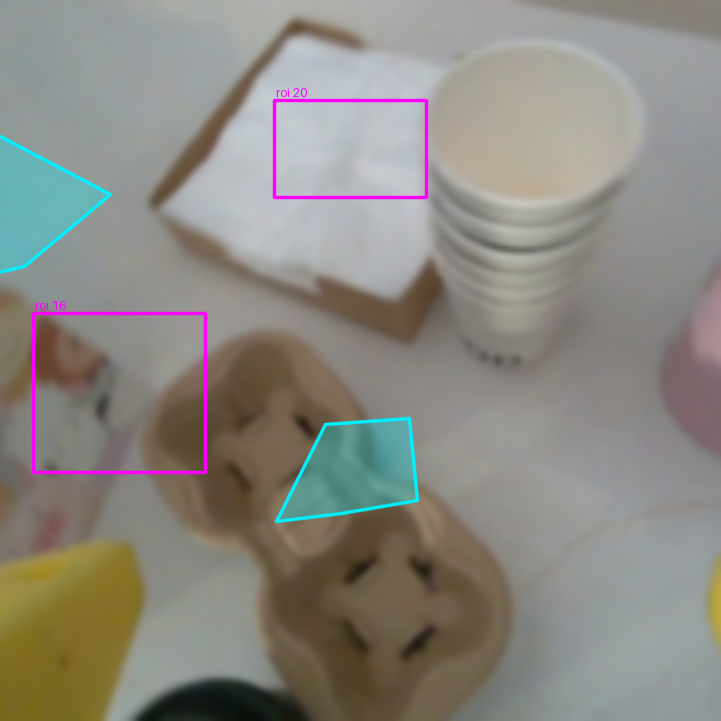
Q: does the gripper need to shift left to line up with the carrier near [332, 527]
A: yep
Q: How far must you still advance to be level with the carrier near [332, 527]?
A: 150 millimetres or so.
